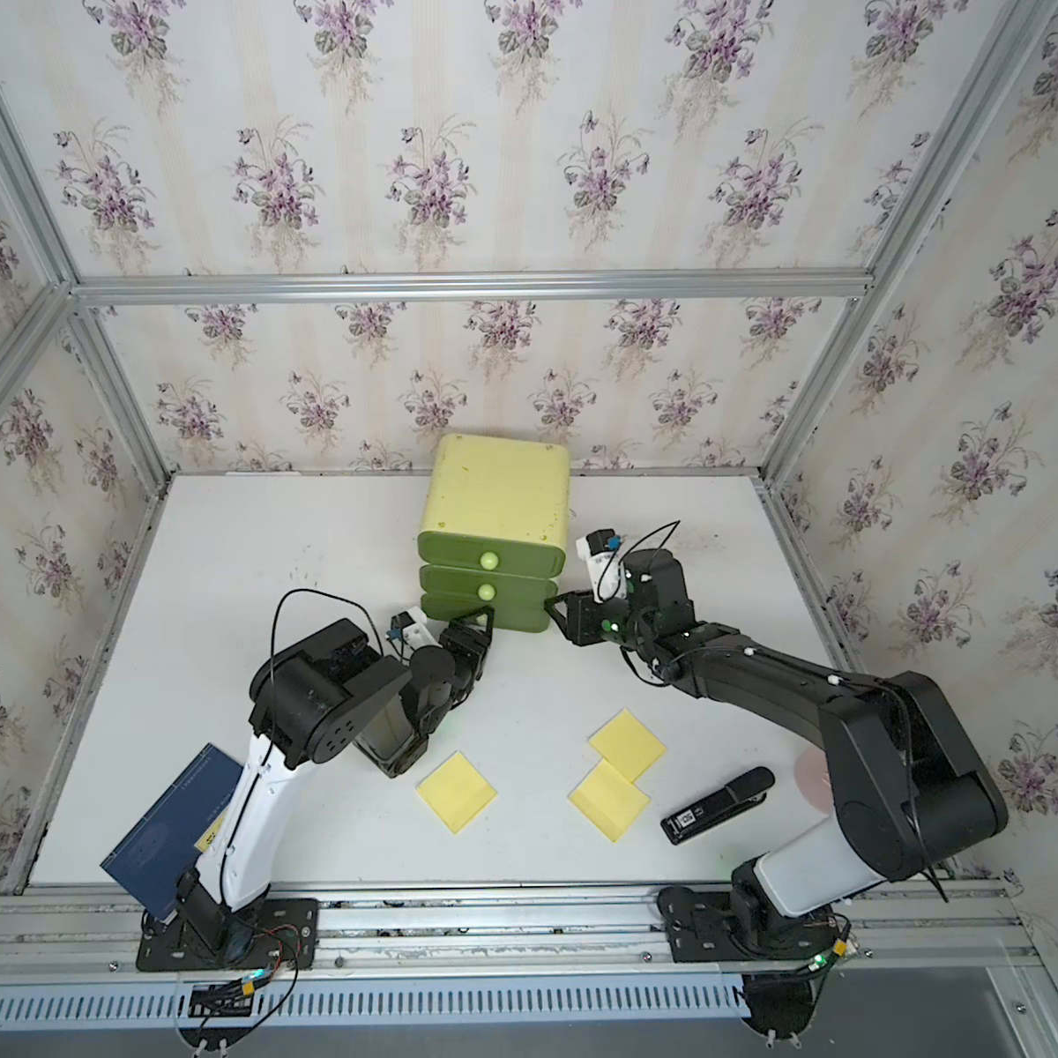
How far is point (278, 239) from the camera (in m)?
0.93
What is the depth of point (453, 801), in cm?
84.6
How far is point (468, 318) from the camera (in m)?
1.04
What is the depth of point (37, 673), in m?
0.92
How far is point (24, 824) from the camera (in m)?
0.87
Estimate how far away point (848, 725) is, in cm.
46.5
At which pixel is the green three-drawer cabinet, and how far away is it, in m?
(491, 541), 0.849 m
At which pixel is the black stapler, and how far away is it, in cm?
(740, 795), 80.3 cm
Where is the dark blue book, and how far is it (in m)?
(153, 858), 0.789 m
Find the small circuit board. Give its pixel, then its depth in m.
(219, 995), 0.721 m
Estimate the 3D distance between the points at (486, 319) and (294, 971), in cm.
92.7
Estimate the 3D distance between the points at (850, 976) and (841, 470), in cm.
74.1
